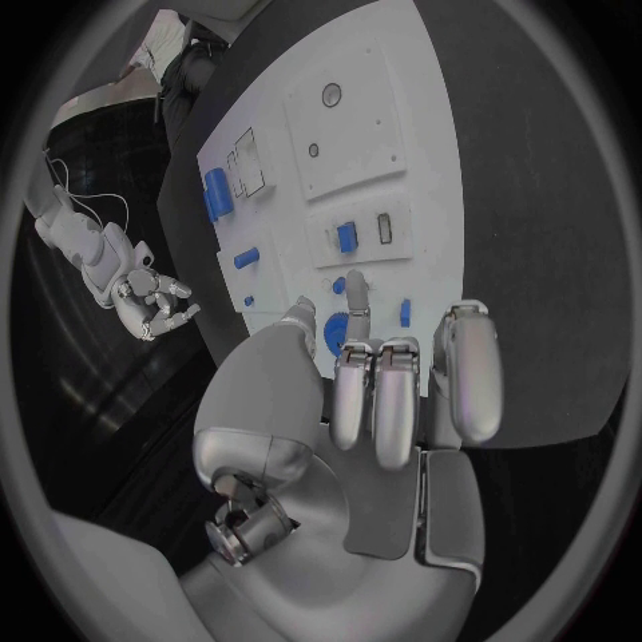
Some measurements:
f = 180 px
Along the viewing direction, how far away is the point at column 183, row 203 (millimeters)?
About 338 mm
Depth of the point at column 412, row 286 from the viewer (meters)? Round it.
About 0.18 m
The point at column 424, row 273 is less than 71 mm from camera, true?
No
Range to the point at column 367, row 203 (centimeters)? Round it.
About 16 cm
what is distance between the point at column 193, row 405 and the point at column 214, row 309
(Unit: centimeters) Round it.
About 104 cm
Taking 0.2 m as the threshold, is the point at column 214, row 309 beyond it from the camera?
Yes
